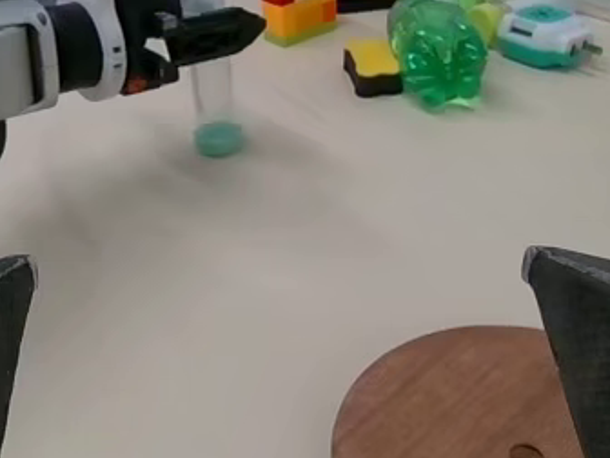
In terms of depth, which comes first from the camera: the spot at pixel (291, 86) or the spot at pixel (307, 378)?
The spot at pixel (307, 378).
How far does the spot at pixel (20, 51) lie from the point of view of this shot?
Roughly 0.357 m.
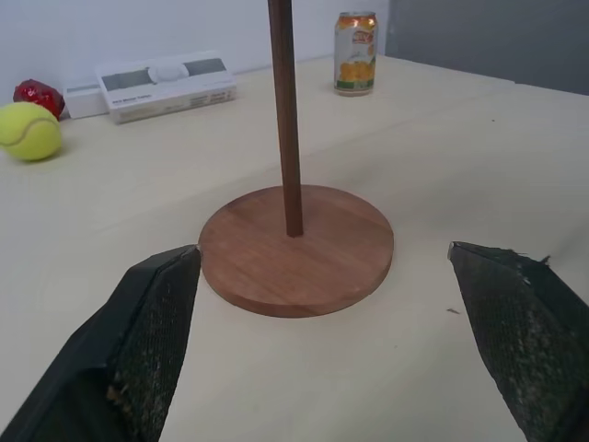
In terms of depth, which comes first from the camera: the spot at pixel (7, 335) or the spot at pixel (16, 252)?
The spot at pixel (7, 335).
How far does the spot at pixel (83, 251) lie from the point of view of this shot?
Roughly 0.269 m.
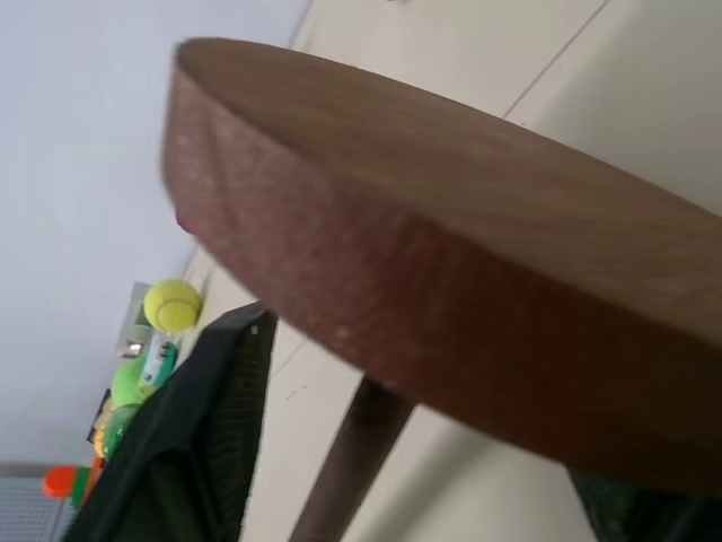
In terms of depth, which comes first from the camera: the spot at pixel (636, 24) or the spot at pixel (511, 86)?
The spot at pixel (636, 24).
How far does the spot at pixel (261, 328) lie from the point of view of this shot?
Roughly 0.083 m.
